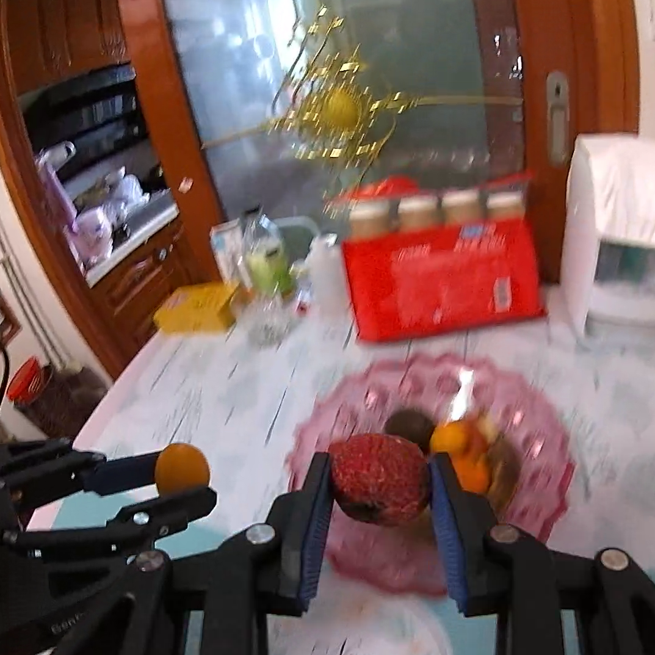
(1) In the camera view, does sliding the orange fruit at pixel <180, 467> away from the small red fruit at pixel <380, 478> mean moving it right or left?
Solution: left
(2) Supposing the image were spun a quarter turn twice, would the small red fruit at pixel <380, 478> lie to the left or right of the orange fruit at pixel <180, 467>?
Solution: left
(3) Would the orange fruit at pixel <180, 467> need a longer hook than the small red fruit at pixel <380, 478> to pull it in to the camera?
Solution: yes
